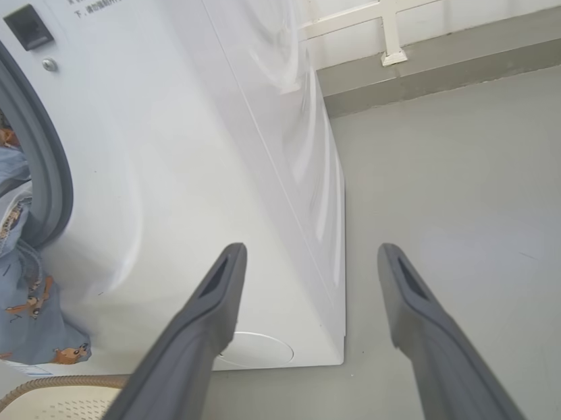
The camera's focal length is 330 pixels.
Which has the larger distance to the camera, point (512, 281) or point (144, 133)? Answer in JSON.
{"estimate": "point (512, 281)"}
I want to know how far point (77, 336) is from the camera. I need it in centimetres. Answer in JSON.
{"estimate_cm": 41.7}
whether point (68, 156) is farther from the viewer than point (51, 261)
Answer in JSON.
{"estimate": false}
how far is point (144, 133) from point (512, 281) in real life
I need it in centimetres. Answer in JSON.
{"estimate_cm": 49.5}
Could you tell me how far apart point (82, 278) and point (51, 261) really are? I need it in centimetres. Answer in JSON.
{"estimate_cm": 3.6}
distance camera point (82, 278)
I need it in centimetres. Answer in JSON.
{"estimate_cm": 38.8}
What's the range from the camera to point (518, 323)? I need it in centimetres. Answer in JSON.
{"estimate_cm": 40.3}
